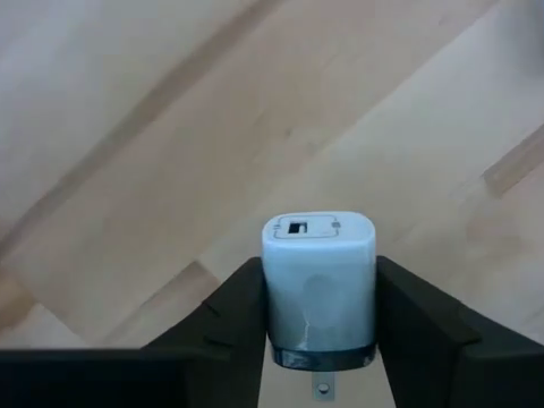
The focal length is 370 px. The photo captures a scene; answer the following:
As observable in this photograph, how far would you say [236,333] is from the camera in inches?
2.52

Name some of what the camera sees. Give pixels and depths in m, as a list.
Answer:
- small white block [317,278]: 0.083 m

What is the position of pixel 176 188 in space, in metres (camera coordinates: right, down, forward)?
(-0.032, -0.005, 0.125)

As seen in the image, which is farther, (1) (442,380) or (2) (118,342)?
(2) (118,342)

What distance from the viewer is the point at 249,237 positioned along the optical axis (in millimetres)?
129

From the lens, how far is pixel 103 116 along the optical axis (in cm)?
11.9

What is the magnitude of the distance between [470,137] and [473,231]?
3.4 cm

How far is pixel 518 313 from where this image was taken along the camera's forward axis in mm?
138

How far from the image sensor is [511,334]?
0.060 meters

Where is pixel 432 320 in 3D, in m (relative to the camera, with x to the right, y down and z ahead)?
(0.030, 0.021, 0.066)

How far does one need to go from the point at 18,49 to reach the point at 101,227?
60 millimetres

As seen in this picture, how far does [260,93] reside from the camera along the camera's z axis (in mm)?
119

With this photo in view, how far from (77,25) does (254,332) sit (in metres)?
0.105

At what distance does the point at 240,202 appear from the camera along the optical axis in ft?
0.414

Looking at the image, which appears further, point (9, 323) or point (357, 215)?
point (9, 323)

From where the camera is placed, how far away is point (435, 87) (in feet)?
0.394

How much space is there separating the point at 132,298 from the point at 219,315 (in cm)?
7.5
